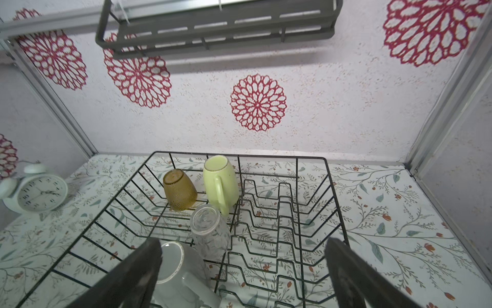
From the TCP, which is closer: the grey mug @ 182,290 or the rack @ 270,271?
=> the grey mug
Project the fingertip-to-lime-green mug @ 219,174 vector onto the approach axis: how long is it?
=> 25.1 centimetres
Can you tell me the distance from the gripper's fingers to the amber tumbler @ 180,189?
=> 35.6 centimetres
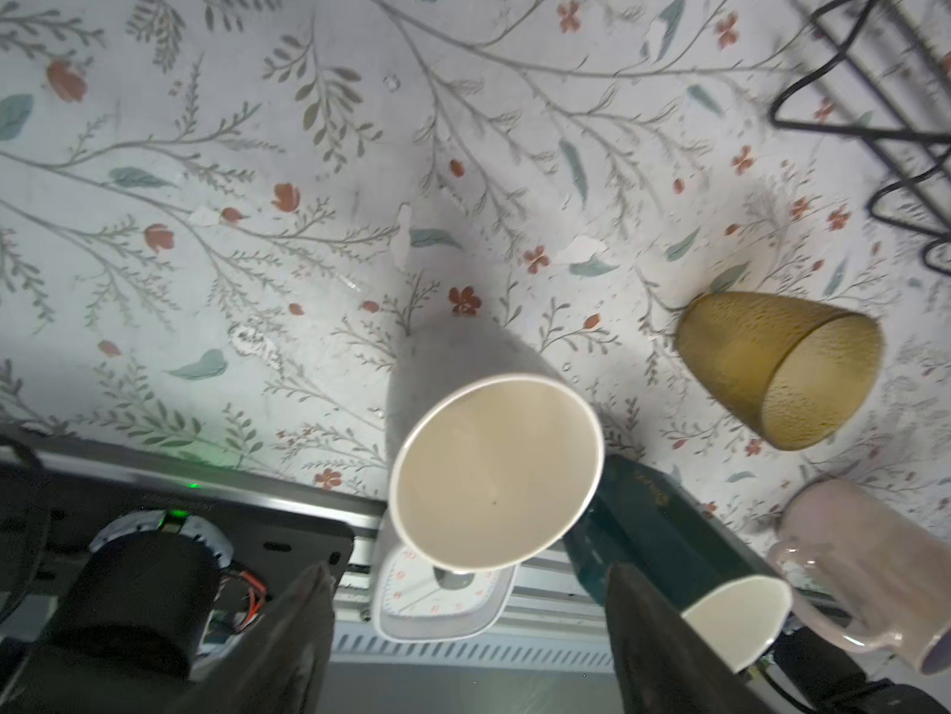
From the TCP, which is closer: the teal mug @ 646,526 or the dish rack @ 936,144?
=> the teal mug
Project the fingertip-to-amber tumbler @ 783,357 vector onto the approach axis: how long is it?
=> 10.7 centimetres
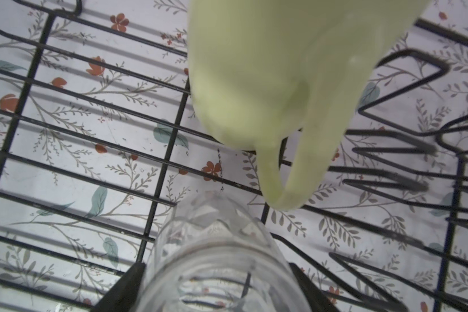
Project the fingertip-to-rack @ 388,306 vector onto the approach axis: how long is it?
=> 3.6 centimetres
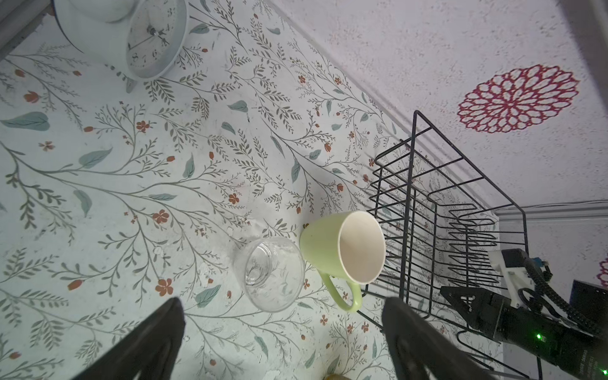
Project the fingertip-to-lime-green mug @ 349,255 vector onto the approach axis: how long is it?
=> 16.8 centimetres
